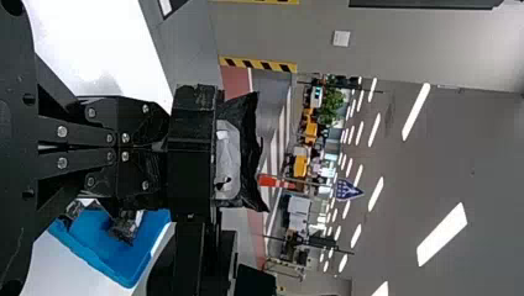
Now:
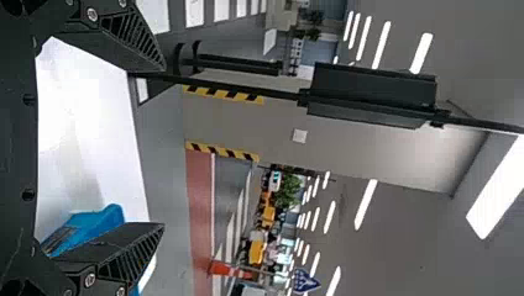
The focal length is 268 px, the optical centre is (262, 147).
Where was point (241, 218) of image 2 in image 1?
[284, 135]
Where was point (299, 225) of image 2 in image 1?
[343, 140]
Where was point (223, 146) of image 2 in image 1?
[256, 59]
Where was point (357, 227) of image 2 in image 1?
[405, 137]
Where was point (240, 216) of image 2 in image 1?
[282, 133]
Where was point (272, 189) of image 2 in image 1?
[314, 105]
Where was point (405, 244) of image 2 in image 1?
[458, 152]
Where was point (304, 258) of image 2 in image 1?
[347, 171]
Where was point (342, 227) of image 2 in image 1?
[389, 139]
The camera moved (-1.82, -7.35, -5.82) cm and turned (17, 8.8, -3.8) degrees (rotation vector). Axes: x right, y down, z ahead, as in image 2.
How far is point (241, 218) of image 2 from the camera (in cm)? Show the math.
Match in image 1: (284, 135)
Lens distortion: small
With the camera's turn undone = (284, 135) rotated by (-17, -8.8, 3.8) degrees = (241, 216)
Shift in y = 216 − 218 = -2 px, too small to triangulate
Depth by eye ≈ 728.1 cm
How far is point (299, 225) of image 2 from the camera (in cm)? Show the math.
Match in image 1: (343, 140)
Lens distortion: small
With the camera's turn undone = (343, 140) rotated by (-17, -8.8, 3.8) degrees = (299, 224)
Shift in y = 224 − 225 = -1 px, too small to triangulate
Depth by eye ≈ 915.3 cm
